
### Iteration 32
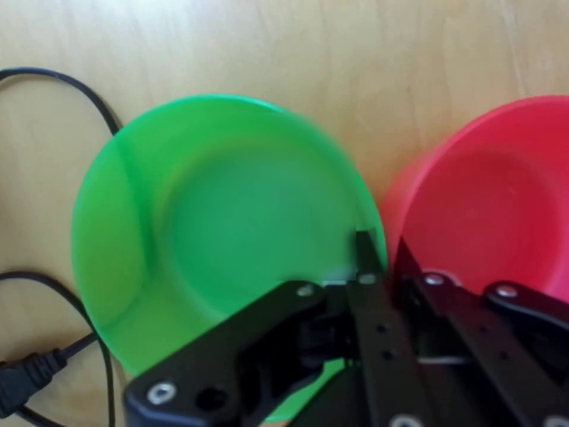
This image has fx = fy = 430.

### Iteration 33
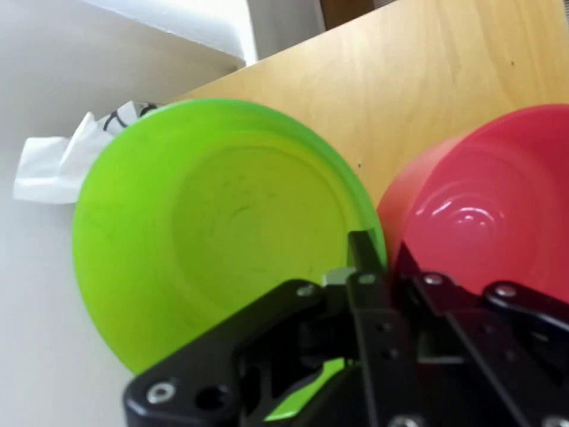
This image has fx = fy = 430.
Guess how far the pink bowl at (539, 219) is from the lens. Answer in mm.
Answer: About 221 millimetres.
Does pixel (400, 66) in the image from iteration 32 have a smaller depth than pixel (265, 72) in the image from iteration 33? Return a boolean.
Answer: True
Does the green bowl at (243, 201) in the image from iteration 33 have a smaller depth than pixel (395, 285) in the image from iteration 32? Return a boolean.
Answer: False
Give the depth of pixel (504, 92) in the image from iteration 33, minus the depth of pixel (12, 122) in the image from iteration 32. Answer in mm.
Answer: 166 millimetres.
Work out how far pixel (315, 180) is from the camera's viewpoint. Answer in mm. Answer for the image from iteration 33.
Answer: About 214 millimetres.
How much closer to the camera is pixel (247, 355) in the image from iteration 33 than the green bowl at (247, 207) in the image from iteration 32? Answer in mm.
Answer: 103 millimetres.
